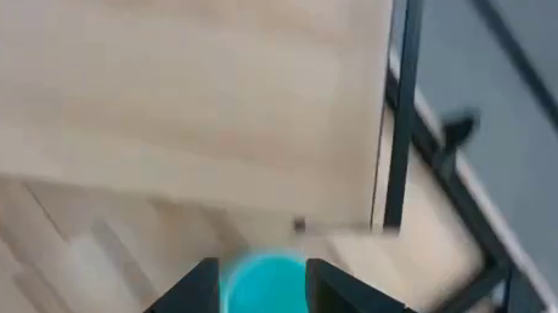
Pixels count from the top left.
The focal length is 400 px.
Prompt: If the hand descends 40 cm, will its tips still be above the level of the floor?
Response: No

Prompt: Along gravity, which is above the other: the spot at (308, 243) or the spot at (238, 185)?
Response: spot at (238, 185)

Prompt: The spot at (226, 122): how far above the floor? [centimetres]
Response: 14.7

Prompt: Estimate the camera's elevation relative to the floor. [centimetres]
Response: 39.8

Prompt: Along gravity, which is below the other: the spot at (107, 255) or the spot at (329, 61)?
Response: spot at (107, 255)

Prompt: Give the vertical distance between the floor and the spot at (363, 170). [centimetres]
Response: 14.8

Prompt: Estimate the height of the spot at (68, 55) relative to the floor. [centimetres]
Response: 14.7

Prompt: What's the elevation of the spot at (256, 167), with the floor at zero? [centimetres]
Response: 14.7

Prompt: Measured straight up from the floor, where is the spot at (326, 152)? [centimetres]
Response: 14.7

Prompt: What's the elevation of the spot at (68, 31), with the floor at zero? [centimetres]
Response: 14.7

